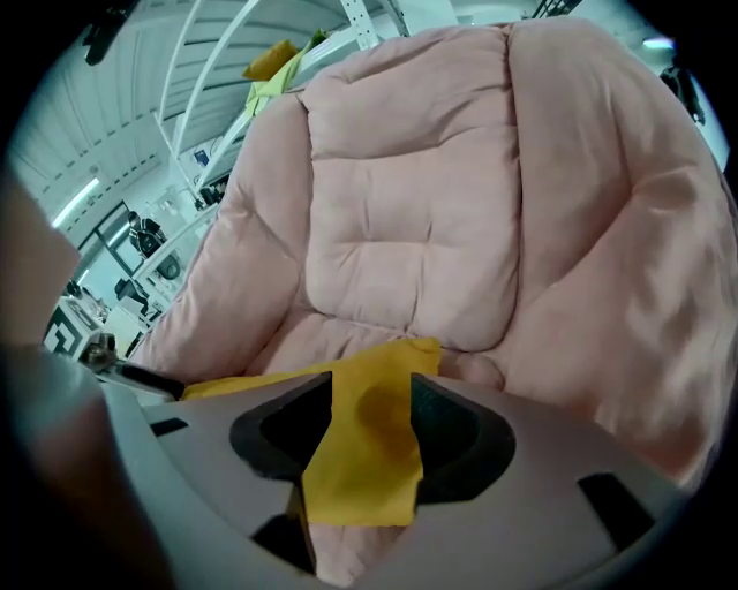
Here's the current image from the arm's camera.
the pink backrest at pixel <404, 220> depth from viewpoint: 24cm
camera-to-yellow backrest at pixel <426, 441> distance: Not in frame
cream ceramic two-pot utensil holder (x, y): Can't see any cream ceramic two-pot utensil holder
